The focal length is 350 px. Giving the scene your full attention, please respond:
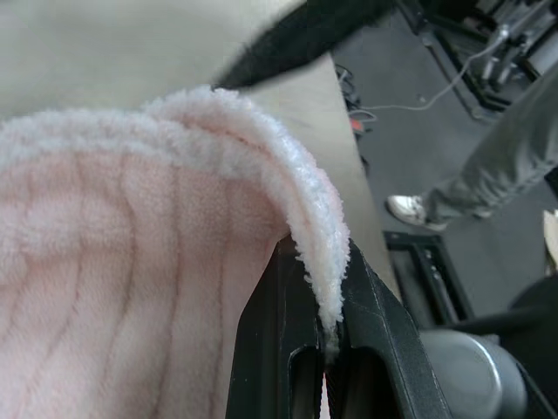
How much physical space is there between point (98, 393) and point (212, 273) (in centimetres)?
3.8

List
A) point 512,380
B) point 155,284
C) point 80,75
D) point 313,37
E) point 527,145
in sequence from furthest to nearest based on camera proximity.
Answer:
point 527,145 > point 512,380 > point 80,75 > point 313,37 > point 155,284

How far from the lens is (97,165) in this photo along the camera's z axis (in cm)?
7.5

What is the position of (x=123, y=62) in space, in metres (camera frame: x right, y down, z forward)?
(-0.091, -0.088, 0.198)

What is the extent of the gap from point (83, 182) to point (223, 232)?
0.034 m

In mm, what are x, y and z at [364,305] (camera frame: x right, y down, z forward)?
(16, 17, 63)

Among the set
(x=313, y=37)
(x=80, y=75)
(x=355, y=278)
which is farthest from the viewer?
(x=80, y=75)

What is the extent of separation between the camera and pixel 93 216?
81mm

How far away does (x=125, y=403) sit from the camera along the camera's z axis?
0.262ft

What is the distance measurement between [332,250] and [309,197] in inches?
0.43

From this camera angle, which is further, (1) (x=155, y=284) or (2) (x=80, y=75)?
(2) (x=80, y=75)

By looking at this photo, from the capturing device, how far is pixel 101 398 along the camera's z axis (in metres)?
0.080

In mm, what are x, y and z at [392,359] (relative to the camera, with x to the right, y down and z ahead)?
(19, 25, 57)

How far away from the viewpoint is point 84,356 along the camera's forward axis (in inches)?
3.28

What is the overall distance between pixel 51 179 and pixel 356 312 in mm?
70

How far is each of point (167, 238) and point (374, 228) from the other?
132mm

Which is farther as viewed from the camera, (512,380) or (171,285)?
(512,380)

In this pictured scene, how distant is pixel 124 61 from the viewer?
0.652ft

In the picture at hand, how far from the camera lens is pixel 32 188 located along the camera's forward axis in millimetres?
74

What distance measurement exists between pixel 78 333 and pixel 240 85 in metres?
0.090

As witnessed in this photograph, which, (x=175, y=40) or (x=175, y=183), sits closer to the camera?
(x=175, y=183)

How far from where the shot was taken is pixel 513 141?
36.90 inches

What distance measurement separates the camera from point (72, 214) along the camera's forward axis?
80 millimetres
